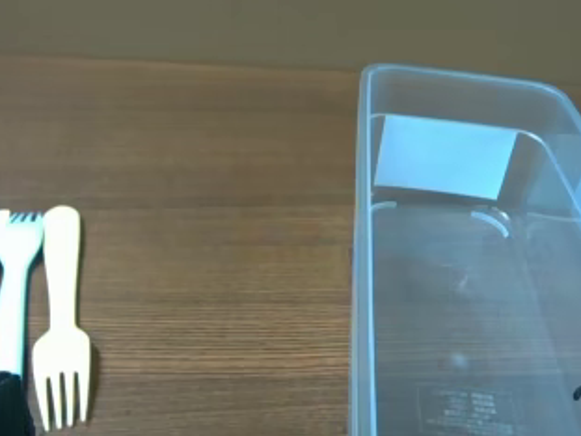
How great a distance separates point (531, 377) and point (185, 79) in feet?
1.316

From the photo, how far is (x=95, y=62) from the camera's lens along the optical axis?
1.914 feet

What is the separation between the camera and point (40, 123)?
0.482 metres

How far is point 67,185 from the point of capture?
420mm

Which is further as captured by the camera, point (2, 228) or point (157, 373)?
point (2, 228)

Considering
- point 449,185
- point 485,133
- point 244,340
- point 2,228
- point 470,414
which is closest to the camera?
point 470,414

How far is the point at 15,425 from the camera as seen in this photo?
9.6 centimetres

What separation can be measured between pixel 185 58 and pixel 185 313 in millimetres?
344

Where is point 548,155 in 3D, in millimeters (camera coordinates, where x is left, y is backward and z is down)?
(-171, -389, -41)

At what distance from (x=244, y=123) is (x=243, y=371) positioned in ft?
0.837

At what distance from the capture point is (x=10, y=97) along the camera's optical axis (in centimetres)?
51.5

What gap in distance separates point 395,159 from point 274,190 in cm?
8.8

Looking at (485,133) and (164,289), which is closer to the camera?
(164,289)

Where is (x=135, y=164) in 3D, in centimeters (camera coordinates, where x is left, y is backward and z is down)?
(11.3, -44.5, -3.9)

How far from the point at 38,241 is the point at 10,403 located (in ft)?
0.951

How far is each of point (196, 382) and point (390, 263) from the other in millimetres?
143

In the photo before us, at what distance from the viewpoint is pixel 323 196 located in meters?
0.432

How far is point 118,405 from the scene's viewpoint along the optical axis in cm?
28.6

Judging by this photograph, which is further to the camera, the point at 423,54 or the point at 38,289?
the point at 423,54

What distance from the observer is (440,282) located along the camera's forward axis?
1.205 ft

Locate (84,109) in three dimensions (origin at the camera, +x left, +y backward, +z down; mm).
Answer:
(170, -507, -91)

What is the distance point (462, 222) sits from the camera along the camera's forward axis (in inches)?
16.47

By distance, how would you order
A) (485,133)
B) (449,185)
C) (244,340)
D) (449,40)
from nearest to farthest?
1. (244,340)
2. (485,133)
3. (449,185)
4. (449,40)
